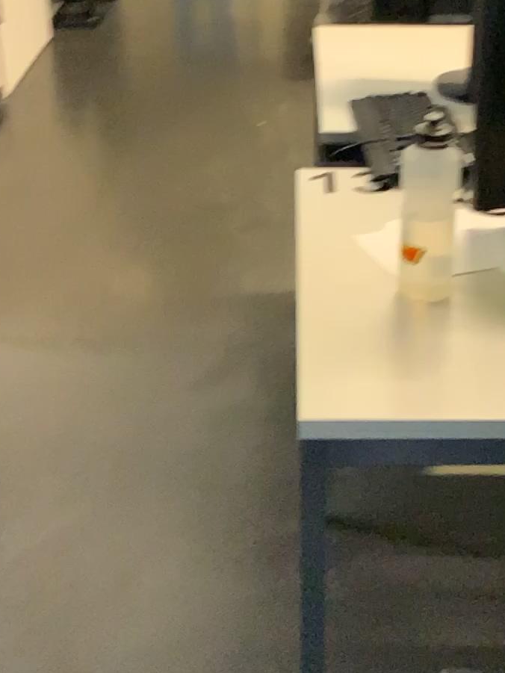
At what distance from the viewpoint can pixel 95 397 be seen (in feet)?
9.23

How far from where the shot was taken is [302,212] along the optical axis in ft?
6.09

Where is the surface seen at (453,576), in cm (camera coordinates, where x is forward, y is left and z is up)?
(221, -37, -44)

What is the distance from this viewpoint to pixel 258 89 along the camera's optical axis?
4.88 meters

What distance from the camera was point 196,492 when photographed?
8.12 ft

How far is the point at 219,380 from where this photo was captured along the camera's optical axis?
2.86 meters

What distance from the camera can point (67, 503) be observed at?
8.06 feet

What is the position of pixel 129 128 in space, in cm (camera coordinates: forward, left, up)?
(447, 46, 78)

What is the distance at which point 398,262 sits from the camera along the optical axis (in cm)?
167

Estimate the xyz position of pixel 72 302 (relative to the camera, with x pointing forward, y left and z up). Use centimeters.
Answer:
(324, 48, 9)

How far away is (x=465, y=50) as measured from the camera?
7.77 feet

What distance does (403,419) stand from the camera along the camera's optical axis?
4.41 feet
